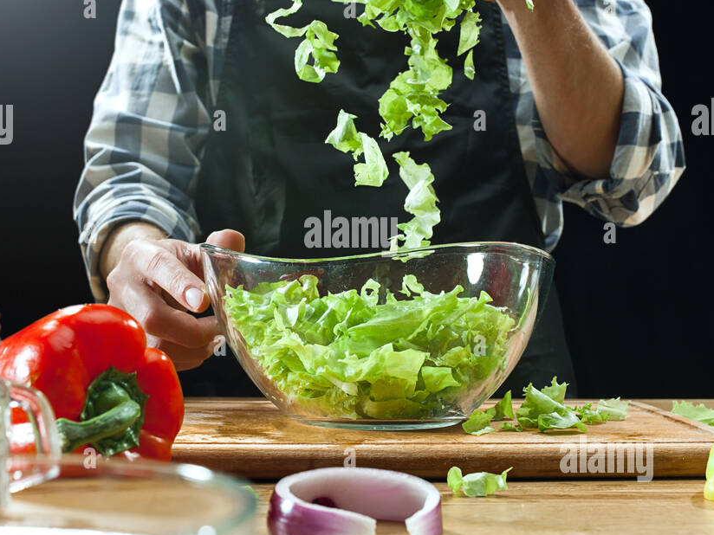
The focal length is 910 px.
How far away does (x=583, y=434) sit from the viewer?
1.16m

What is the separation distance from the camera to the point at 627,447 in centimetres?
103

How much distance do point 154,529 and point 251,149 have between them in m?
1.73

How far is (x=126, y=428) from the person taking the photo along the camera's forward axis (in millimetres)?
938

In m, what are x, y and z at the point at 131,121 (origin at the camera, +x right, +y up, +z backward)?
(-0.52, 0.33, -2.09)

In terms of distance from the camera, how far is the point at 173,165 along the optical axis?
2136 mm

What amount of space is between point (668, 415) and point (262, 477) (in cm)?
64

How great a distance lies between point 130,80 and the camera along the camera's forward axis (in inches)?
84.3

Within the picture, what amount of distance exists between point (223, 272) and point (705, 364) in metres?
1.97

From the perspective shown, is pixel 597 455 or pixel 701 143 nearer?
pixel 597 455

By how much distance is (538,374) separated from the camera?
79.5 inches

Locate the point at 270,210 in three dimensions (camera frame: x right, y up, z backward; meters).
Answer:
(-0.20, 0.13, -2.16)

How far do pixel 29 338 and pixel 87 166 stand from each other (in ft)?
3.61

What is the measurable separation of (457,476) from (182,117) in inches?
56.7

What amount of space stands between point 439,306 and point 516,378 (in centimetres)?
99

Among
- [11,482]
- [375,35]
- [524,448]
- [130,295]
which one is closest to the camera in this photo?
[11,482]

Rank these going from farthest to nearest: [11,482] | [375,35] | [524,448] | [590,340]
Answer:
1. [590,340]
2. [375,35]
3. [524,448]
4. [11,482]

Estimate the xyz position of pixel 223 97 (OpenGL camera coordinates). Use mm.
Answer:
(-321, 411, -2200)

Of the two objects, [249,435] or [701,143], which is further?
[701,143]

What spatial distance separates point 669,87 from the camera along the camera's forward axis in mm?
2765

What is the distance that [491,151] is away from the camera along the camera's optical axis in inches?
83.1

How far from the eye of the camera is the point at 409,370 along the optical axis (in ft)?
3.62
